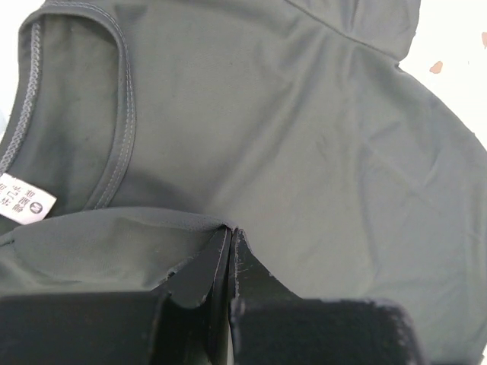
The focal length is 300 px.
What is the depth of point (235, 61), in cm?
20.5
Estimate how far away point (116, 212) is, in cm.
16.8
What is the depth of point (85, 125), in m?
0.18
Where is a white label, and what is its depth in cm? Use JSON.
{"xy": [26, 204], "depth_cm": 17.6}
